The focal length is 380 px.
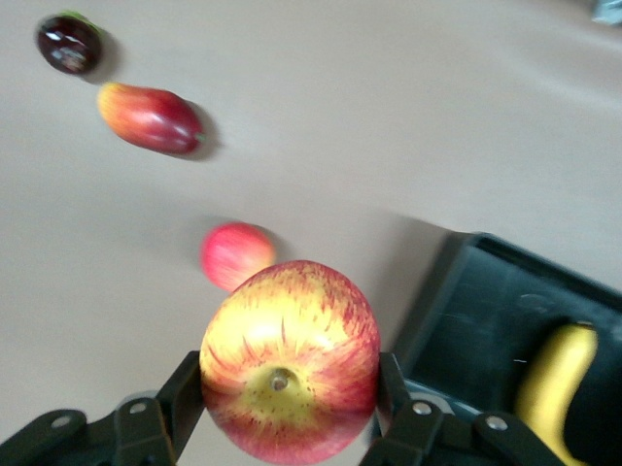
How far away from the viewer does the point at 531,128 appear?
0.416 meters

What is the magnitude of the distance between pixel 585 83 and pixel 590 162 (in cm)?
8.6

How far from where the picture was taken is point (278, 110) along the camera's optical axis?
17.14 inches

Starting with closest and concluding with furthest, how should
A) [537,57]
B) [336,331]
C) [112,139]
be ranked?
1. [336,331]
2. [537,57]
3. [112,139]

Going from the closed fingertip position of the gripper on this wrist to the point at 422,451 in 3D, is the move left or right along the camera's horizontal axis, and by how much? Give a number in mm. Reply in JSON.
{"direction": "right", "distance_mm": 36}

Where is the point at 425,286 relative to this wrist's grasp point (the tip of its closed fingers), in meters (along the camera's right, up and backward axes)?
(0.137, 0.005, -0.266)

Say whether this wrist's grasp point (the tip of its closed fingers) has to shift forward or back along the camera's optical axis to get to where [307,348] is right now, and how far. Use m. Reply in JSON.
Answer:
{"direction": "back", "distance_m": 0.037}

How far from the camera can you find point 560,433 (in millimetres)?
459

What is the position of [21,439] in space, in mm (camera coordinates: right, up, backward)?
(-77, -53, -98)

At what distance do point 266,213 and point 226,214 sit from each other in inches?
1.93

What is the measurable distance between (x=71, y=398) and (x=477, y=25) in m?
0.685

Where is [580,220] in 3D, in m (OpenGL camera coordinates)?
(0.303, 0.019, -0.425)

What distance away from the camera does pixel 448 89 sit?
41.8 cm

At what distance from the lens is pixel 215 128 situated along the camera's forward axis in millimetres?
443

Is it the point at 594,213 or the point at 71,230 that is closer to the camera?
the point at 594,213

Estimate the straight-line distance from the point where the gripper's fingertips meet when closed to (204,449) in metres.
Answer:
0.425

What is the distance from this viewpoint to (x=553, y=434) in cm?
41.5

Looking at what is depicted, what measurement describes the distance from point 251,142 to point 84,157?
0.211 meters

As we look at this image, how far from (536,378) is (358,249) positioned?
248 mm

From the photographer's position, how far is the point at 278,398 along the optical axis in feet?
0.437

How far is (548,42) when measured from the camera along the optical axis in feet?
1.323

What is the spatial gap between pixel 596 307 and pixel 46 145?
0.690 metres

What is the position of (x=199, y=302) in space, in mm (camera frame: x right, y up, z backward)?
(-144, -82, -473)

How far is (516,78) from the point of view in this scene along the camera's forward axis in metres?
0.410

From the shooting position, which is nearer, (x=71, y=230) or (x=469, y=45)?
(x=469, y=45)

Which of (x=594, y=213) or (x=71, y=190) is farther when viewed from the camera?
(x=71, y=190)

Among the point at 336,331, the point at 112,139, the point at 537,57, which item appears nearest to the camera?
the point at 336,331
